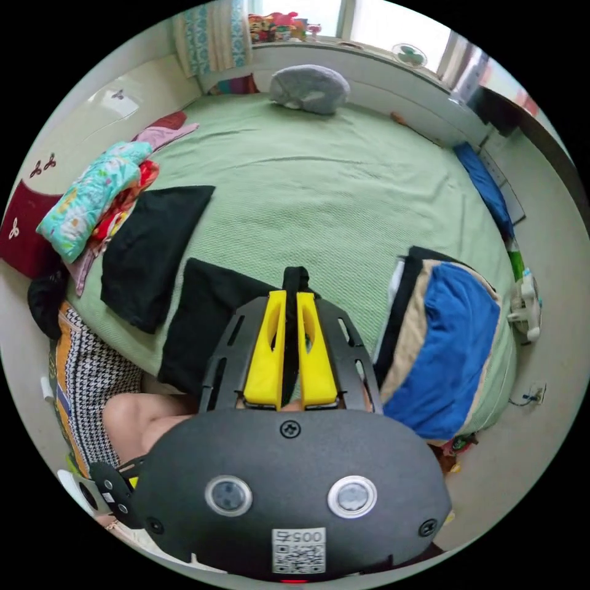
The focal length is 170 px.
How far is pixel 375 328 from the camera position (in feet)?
1.185

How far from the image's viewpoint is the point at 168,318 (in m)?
0.358

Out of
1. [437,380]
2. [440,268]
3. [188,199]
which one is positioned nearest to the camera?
[437,380]

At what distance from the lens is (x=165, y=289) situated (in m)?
0.342

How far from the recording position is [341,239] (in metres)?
0.414

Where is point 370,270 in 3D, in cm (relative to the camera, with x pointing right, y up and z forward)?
(17.7, 7.0, 39.1)

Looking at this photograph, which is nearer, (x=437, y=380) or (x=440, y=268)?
(x=437, y=380)

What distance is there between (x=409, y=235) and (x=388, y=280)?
175 mm

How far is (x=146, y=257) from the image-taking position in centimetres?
34.6

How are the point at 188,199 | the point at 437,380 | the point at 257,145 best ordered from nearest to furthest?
the point at 437,380 < the point at 188,199 < the point at 257,145

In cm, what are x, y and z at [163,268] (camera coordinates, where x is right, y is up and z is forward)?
(-33.0, 7.6, 34.5)

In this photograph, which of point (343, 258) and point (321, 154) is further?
point (321, 154)

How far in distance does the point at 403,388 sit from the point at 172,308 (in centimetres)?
51.9

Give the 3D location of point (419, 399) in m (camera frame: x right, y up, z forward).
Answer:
(0.203, -0.166, 0.213)

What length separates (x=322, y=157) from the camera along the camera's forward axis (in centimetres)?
49.8

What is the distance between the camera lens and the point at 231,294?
1.205ft

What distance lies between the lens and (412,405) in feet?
0.705

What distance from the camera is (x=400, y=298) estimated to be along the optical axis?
13.01 inches

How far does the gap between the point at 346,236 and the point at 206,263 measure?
0.356 meters

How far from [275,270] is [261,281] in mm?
46

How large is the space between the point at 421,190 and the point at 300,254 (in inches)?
22.60

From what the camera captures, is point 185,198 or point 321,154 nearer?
point 185,198

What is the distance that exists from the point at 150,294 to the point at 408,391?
572 millimetres
